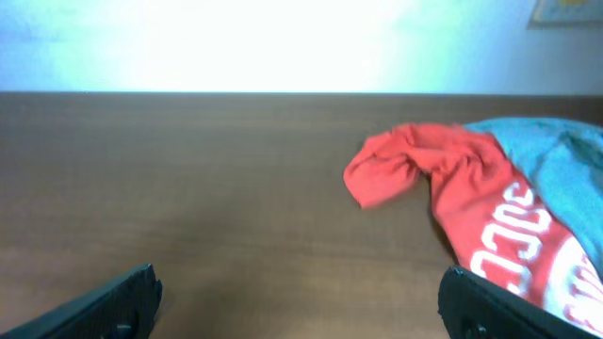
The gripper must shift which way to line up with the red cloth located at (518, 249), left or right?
right
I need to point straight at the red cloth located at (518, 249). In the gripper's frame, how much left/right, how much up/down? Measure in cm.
21.8 cm right; 12.7 cm down
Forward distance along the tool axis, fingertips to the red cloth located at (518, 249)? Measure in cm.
17.2 cm
